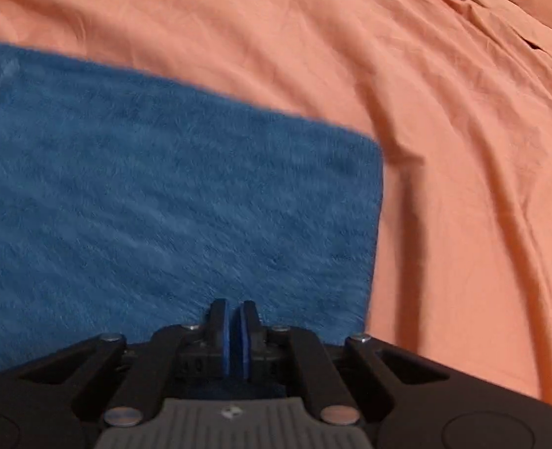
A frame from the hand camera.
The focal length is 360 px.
Which is the far one, pixel (194, 67) or pixel (70, 360)? Answer: pixel (194, 67)
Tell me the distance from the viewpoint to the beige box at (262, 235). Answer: not found
Checking: how far is pixel (45, 45) from the wrinkled orange bed sheet at (287, 18)? Answer: about 22.5cm
What's the range from the camera to pixel (144, 102)? Answer: about 21.5cm
